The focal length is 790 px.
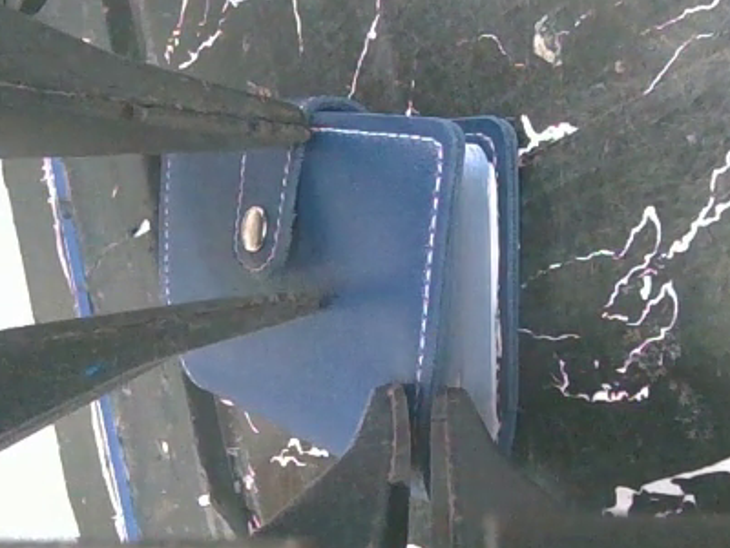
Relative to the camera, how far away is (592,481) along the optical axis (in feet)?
0.468

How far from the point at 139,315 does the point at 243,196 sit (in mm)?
47

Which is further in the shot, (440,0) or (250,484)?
(250,484)

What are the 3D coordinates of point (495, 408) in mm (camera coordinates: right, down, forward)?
(25, 25, 148)

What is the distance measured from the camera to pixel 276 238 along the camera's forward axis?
6.34 inches

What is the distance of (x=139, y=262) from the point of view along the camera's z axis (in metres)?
0.289

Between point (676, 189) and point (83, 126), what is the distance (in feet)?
0.320

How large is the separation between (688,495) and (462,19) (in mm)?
100

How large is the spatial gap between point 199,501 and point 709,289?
0.199m

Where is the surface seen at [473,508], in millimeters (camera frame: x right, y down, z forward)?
(12, 25, 84)

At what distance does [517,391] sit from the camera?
0.501ft

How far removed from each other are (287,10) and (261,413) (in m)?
0.101

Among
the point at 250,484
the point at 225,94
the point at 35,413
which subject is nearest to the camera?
the point at 35,413

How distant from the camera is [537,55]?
146 mm

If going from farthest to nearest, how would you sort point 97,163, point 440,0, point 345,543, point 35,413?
point 97,163
point 440,0
point 35,413
point 345,543

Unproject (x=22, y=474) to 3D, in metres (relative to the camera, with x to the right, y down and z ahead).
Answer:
(-0.168, 0.099, 0.403)

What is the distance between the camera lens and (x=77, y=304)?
32.6 cm

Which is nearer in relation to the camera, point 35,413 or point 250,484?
point 35,413

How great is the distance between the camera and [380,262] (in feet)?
0.465

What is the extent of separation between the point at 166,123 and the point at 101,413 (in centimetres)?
21.1

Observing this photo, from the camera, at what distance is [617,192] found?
135mm

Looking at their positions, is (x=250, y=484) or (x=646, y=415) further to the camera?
(x=250, y=484)

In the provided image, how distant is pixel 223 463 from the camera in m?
0.258
